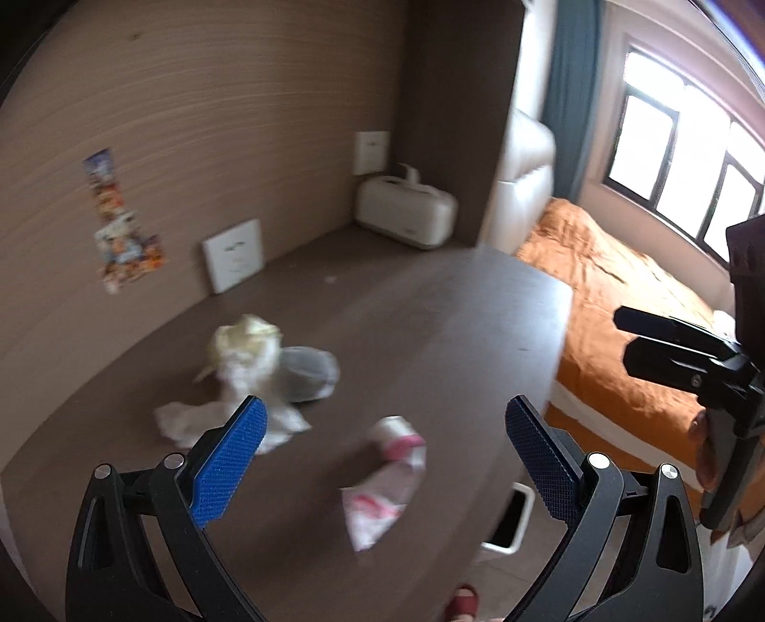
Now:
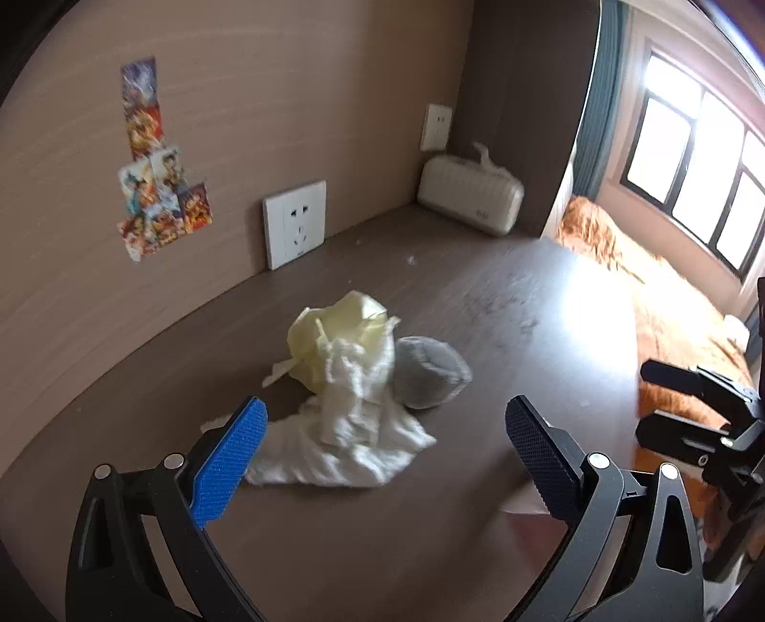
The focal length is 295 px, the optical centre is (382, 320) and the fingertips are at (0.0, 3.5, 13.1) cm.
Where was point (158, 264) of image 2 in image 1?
[130, 294]
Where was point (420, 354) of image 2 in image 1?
[294, 360]
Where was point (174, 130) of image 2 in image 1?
[131, 199]
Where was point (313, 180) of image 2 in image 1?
[244, 220]
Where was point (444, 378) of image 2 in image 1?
[304, 379]
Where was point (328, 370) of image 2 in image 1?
[225, 371]
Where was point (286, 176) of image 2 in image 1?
[221, 220]
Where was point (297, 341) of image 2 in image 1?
[211, 350]
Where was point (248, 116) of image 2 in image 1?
[184, 178]
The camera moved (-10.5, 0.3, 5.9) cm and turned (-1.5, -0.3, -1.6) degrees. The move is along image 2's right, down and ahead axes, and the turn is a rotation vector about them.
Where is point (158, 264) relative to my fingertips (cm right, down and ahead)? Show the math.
Same point in image 1: (130, 294)
Lens distortion: too large to triangulate
Depth by eye ≈ 19.7 cm
Right of the camera ≈ -19.3 cm
Down from the camera ≈ -4.9 cm
From the fingertips = (right, down, depth) - fingertips = (-19.3, -4.9, 19.7) - (0.0, 3.5, 13.1) = (-19.3, -8.4, 6.6) cm
Would the fingertips close on that exact spot? no
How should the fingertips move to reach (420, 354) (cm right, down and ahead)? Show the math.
Same point in image 1: (294, 360)
Lens distortion: small
Without the rotation = (294, 360) rotated by (1.5, 0.3, 1.6) degrees = (295, 350)
Parallax in x = 295 - 420 = -125 px
Pixels from centre = 295 - 382 = -87 px
Depth = (focal length * move right - pixels from centre * move ahead) / parallax = (295 * (-10.5) - (-87) * 5.9) / (-125) = (-3097.5 - (-513.3)) / (-125) = -2584.2 / (-125) = 20.7 cm
Right of the camera = (x - centre x) * depth / focal length = (420 - 382) * 20.7 / 295 = 2.7 cm
Down from the camera = (y - centre y) * depth / focal length = (354 - 320) * 20.7 / 295 = 2.4 cm
From the fingertips = (right, down, depth) - fingertips = (2.7, 2.4, 20.7) - (0.0, 3.5, 13.1) = (2.7, -1.1, 7.6) cm
Would the fingertips close on that exact spot? no
